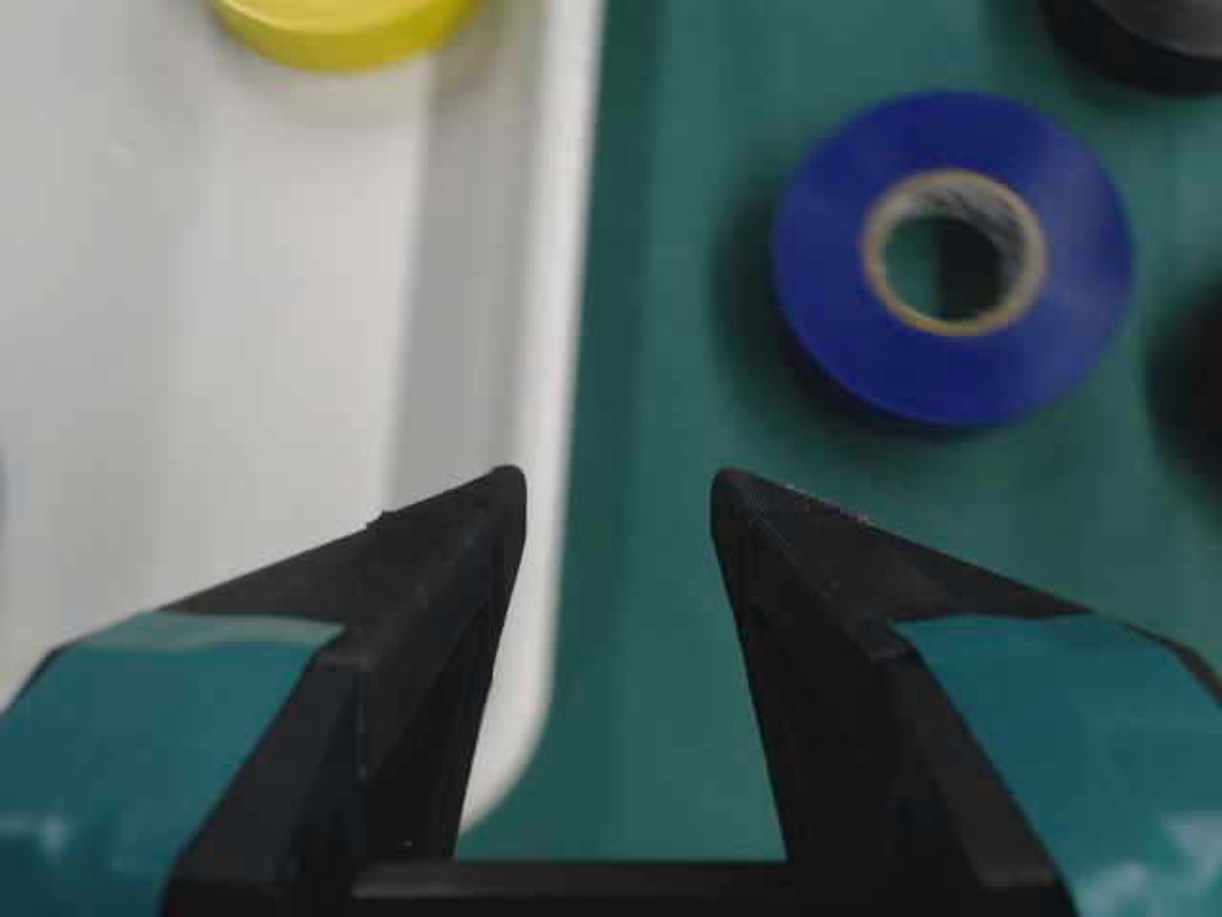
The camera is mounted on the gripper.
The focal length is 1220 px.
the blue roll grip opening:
7.3 cm
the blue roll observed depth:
26.0 cm
